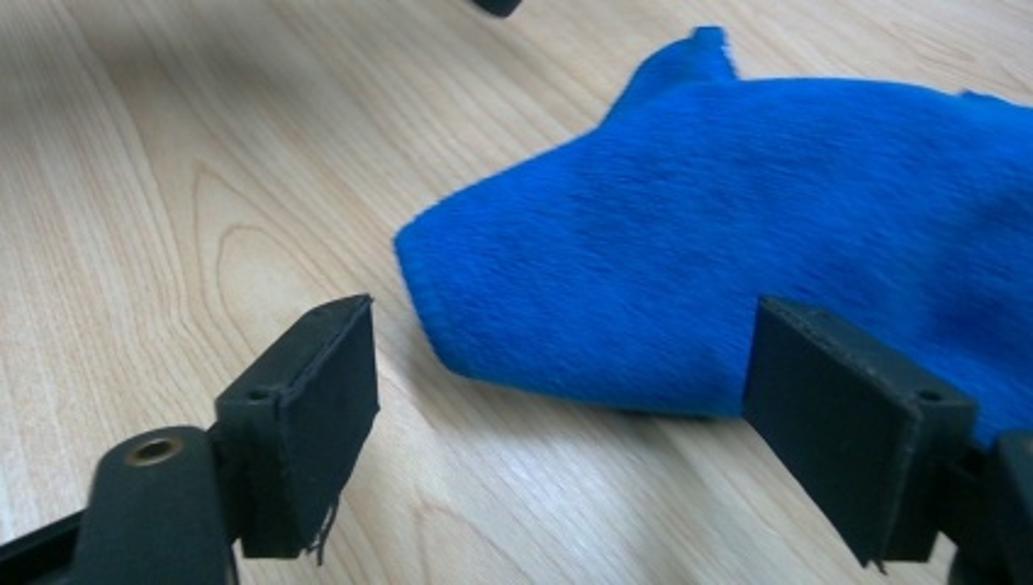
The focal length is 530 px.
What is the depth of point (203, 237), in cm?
15.4
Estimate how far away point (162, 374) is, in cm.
13.0
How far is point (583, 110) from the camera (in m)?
0.193
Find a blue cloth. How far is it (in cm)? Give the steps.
Position in the image: (829, 193)
Endpoints: (706, 412), (736, 79)
Size in the image = √((736 - 706)² + (412 - 79)²) = 334 px
Physical size ≈ 7.6 cm
Distance from the camera = focal length × physical size / size in the image = 530 × 7.6 / 334 = 12.1 cm
